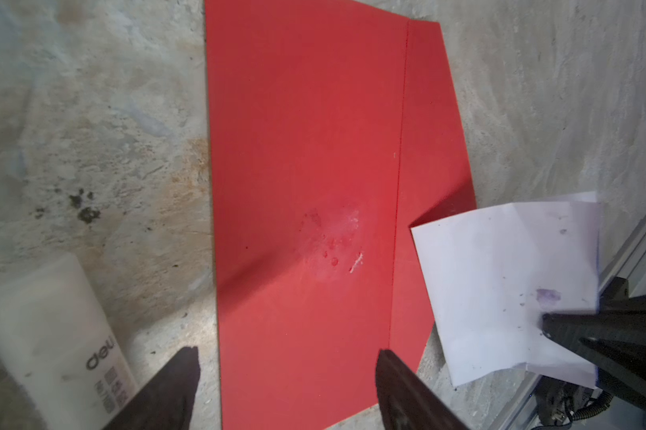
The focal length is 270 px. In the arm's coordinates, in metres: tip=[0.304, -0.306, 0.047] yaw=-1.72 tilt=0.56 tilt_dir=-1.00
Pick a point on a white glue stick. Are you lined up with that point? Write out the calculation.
White glue stick: at (85, 401)
Going straight down, the gripper lands at: (251, 311)
Gap right in the picture ≈ -0.061 m
Gap up in the picture ≈ -0.005 m
Picture right, in the arm's axes = (cos(yaw), sin(yaw)) = (cos(-1.72), sin(-1.72)) = (-0.149, -0.989)
Picture up, in the arm's axes = (-sin(yaw), cos(yaw)) = (0.989, -0.149)
Move = gap right · picture right + gap up · picture up = -0.061 · (-0.149, -0.989) + (-0.005) · (0.989, -0.149) = (0.004, 0.061) m
Target = tip + move = (0.304, -0.306) + (0.004, 0.061) = (0.308, -0.245) m
Length of the move = √(0.004² + 0.061²) = 0.061 m
Lined up (within 0.02 m)? 0.061 ≥ 0.02, so no
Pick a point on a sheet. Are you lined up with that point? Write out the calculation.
Sheet: at (509, 258)
Going straight down, the gripper lands at: (251, 311)
Gap right in the picture ≈ 0.151 m
Gap up in the picture ≈ 0.016 m
Picture right, in the arm's axes = (cos(yaw), sin(yaw)) = (cos(-1.72), sin(-1.72)) = (-0.149, -0.989)
Picture up, in the arm's axes = (-sin(yaw), cos(yaw)) = (0.989, -0.149)
Move = gap right · picture right + gap up · picture up = 0.151 · (-0.149, -0.989) + 0.016 · (0.989, -0.149) = (-0.007, -0.152) m
Target = tip + move = (0.304, -0.306) + (-0.007, -0.152) = (0.297, -0.458) m
Length of the move = √((-0.007)² + (-0.152)²) = 0.152 m
Lined up (within 0.02 m)? 0.152 ≥ 0.02, so no
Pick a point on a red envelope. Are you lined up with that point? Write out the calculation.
Red envelope: at (340, 159)
Going straight down, the gripper lands at: (251, 311)
Gap right in the picture ≈ 0.047 m
Gap up in the picture ≈ 0.069 m
Picture right, in the arm's axes = (cos(yaw), sin(yaw)) = (cos(-1.72), sin(-1.72)) = (-0.149, -0.989)
Picture up, in the arm's axes = (-sin(yaw), cos(yaw)) = (0.989, -0.149)
Move = gap right · picture right + gap up · picture up = 0.047 · (-0.149, -0.989) + 0.069 · (0.989, -0.149) = (0.061, -0.057) m
Target = tip + move = (0.304, -0.306) + (0.061, -0.057) = (0.365, -0.363) m
Length of the move = √(0.061² + (-0.057)²) = 0.083 m
Lined up (within 0.02 m)? 0.083 ≥ 0.02, so no
